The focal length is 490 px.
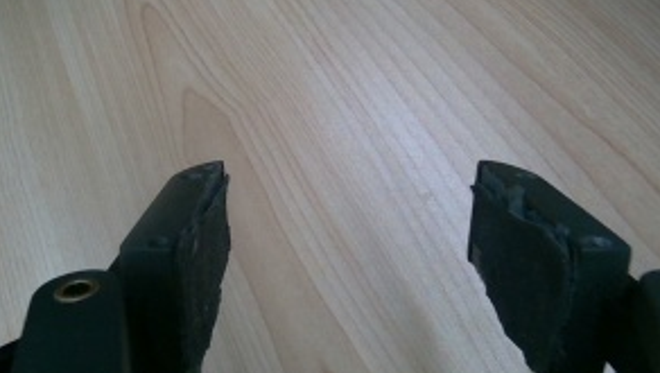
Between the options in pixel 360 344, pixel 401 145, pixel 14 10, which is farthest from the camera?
pixel 14 10

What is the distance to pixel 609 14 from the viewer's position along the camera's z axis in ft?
0.65

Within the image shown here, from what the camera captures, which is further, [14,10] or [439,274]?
[14,10]

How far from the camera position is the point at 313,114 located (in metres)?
0.20

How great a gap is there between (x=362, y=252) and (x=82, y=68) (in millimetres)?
157

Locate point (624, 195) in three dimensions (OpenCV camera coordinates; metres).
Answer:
(0.100, 0.003, 0.170)

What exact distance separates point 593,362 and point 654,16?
17.3cm

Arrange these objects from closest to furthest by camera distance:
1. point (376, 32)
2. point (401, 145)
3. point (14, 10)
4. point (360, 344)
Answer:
1. point (360, 344)
2. point (401, 145)
3. point (376, 32)
4. point (14, 10)

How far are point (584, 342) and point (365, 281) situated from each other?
10.0cm

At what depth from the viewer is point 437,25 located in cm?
20.6

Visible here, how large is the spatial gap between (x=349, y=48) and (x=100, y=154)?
0.12m

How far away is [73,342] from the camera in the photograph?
0.06 m

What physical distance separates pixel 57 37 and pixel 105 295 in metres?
0.22

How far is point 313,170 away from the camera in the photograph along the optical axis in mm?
189

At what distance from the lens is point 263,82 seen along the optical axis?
0.678 ft

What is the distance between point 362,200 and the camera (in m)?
0.18

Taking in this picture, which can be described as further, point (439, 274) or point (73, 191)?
point (73, 191)

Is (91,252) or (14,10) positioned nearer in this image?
(91,252)

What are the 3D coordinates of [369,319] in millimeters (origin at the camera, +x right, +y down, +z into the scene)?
(13, 44, 166)

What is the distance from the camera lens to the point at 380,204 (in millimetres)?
180

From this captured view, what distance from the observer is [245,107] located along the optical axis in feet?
0.67

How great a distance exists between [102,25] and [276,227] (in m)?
0.14

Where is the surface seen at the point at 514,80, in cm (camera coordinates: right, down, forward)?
(7.1, -4.1, 19.2)
